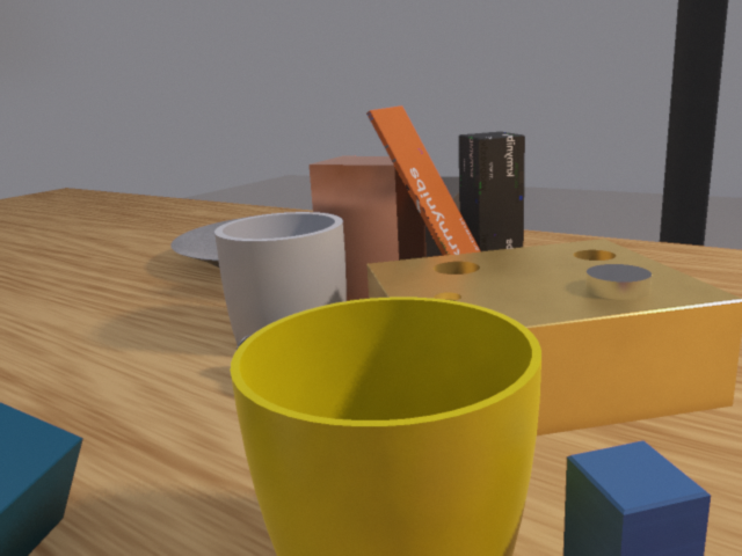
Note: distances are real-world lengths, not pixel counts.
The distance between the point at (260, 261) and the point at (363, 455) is 9.1 in.
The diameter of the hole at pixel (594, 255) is 0.9 in.
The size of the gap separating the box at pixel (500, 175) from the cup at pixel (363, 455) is 9.4 in.
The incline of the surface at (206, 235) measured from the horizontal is 28°.
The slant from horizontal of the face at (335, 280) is 88°.
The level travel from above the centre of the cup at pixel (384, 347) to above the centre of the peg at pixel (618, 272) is 6.6 in.
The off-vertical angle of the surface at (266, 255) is 0°.
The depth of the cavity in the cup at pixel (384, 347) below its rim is 3.0 in.
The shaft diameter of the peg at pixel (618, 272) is 1.1 in.
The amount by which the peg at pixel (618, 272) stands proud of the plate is 0.3 in.
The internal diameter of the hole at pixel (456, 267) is 1.0 in.
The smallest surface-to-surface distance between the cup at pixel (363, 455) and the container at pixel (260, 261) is 5.7 in.
